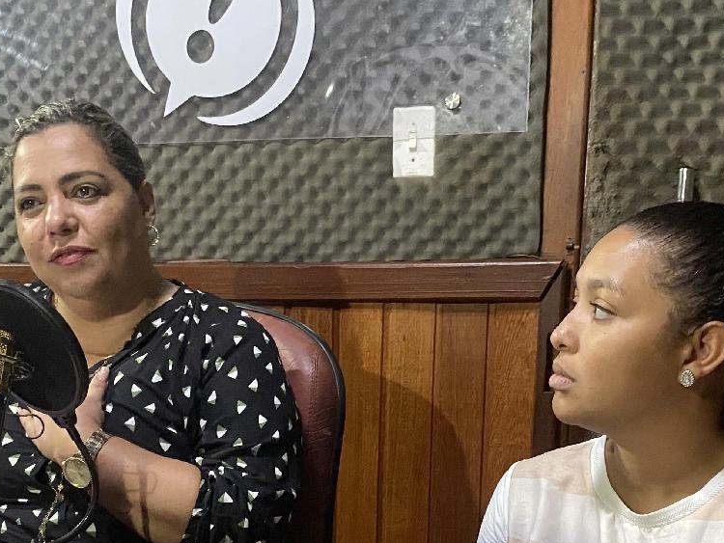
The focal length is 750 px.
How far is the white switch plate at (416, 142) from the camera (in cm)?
163.7
